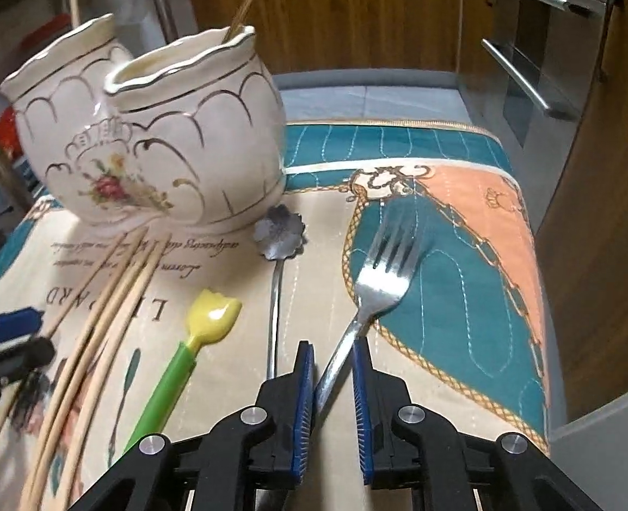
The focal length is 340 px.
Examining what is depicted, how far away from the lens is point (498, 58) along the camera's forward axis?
645mm

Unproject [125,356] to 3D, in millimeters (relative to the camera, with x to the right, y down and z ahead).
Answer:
(-94, 48, 141)

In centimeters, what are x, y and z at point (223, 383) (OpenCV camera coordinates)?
(-3.8, 5.2, 12.7)

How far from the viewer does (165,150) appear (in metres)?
0.131

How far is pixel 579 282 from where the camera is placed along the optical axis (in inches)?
16.47

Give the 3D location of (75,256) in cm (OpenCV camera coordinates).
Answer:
(-17.0, -0.1, 19.5)

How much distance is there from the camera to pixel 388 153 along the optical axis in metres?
0.204

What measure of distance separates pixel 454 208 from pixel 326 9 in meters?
1.443

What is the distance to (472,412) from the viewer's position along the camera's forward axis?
4.06 inches

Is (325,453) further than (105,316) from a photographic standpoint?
No

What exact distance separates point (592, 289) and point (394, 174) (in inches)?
16.96

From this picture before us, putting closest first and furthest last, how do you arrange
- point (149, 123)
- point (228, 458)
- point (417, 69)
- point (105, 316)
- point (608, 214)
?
point (228, 458) → point (149, 123) → point (105, 316) → point (608, 214) → point (417, 69)

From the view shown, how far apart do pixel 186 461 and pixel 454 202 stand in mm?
170

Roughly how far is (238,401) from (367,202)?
0.121 metres

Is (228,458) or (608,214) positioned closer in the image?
(228,458)

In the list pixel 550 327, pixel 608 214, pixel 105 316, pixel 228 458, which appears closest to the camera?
pixel 228 458

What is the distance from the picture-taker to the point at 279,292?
15.3cm

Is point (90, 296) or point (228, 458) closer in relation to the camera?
point (228, 458)

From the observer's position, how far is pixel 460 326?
0.127 meters

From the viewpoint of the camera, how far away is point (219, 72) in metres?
0.122

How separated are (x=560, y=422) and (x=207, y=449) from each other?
0.605 meters

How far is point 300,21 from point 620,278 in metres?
1.494

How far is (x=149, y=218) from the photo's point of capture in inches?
7.94
